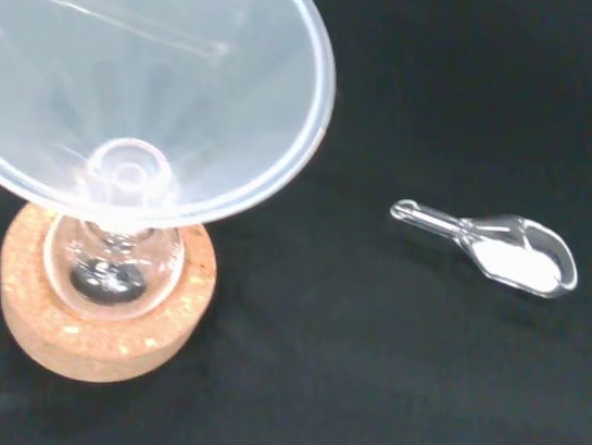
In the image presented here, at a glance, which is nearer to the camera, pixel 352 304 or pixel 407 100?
pixel 352 304

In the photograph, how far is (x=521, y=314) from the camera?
346 millimetres

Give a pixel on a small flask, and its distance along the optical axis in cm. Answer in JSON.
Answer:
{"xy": [109, 271], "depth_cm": 23.6}

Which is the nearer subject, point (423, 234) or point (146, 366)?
point (146, 366)

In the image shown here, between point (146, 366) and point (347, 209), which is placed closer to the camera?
point (146, 366)

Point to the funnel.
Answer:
(163,72)

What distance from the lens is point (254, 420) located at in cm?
27.0

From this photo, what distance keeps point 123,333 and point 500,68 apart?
32.5 centimetres

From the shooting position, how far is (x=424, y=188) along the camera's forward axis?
368mm

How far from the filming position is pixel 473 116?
41.4 centimetres

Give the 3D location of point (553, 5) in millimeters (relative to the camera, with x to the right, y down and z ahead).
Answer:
(199, -167, 515)

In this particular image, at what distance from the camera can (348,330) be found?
12.04 inches

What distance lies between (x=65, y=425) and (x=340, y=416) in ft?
0.36

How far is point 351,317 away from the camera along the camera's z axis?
310 millimetres

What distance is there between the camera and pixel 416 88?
0.41 meters

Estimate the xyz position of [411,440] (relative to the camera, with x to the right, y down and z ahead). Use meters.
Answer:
(0.050, 0.094, 0.289)

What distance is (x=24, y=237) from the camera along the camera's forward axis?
0.783ft

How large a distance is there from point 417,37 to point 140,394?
294 millimetres

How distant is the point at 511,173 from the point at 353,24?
0.443 feet
